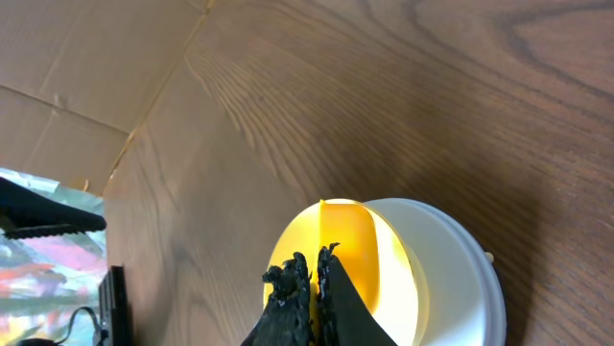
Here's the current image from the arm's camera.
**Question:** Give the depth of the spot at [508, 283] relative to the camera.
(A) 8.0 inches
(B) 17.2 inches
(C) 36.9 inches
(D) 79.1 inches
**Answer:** A

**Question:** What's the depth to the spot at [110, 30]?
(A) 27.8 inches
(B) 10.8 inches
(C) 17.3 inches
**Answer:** A

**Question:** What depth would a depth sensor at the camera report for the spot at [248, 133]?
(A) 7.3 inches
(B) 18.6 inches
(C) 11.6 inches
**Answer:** B

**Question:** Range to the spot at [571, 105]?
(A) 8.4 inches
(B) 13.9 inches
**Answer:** A

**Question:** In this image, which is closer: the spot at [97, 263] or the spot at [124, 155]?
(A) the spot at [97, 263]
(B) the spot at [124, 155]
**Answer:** B

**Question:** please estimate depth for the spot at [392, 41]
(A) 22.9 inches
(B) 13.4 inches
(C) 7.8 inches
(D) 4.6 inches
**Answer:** B

